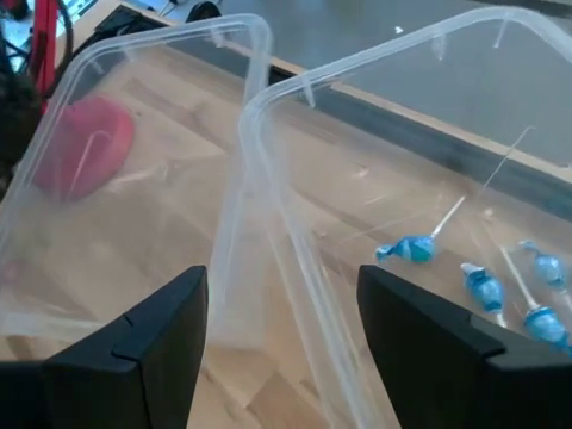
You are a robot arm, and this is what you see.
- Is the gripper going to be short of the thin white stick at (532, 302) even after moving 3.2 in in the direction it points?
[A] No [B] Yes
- [B] Yes
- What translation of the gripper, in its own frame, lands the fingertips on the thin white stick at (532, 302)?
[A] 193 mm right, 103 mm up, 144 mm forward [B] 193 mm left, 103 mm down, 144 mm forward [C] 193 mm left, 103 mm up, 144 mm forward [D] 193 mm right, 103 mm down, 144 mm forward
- [D] 193 mm right, 103 mm down, 144 mm forward
